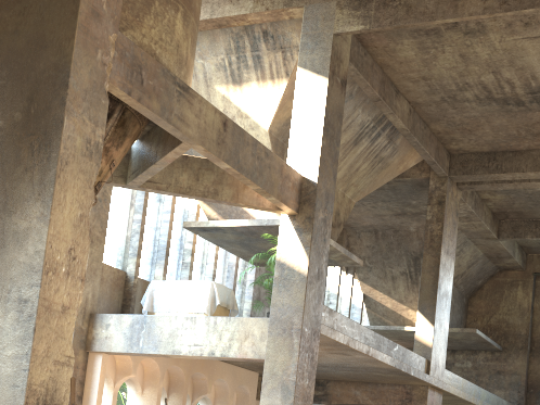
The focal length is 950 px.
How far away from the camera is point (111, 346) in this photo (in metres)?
17.3

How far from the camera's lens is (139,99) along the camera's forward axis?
11990mm

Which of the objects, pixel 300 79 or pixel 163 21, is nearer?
pixel 163 21

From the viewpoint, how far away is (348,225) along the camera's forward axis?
27821mm

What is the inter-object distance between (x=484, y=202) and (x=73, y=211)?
18.4 meters

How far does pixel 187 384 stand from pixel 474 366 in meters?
13.4

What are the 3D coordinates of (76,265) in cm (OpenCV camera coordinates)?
(-189, 62, 938)

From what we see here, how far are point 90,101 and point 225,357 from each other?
741 cm

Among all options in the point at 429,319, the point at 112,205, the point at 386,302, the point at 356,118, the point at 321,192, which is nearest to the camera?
the point at 321,192

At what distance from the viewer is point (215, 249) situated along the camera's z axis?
21658 millimetres

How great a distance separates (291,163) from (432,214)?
7416 millimetres

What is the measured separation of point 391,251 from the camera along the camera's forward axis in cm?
2817

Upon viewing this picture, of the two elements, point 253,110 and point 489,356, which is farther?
point 489,356

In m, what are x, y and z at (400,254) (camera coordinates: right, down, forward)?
(3.83, 1.53, 28.10)

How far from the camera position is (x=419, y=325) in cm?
2199

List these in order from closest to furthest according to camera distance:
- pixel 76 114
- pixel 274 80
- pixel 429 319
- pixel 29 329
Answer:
1. pixel 29 329
2. pixel 76 114
3. pixel 274 80
4. pixel 429 319

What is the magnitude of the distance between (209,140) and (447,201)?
34.8ft

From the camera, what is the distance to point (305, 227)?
51.6ft

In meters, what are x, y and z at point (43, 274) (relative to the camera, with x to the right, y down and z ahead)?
(-2.11, 0.67, 8.95)

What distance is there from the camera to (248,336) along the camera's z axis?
16.0 meters

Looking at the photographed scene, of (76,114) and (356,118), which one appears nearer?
(76,114)

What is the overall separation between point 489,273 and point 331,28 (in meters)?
16.0

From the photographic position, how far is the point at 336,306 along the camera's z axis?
27.6 metres
